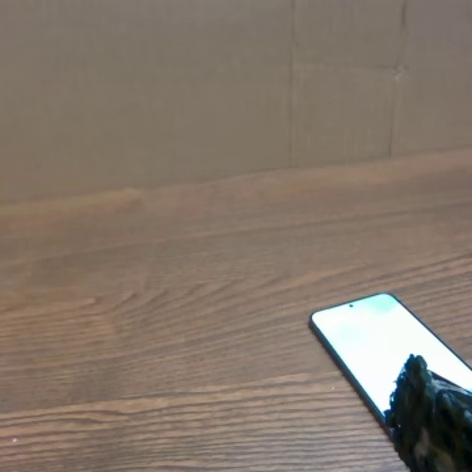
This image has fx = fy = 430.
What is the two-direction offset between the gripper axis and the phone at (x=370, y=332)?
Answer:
right: 13.1cm, down: 13.7cm
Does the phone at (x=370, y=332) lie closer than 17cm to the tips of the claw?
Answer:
no
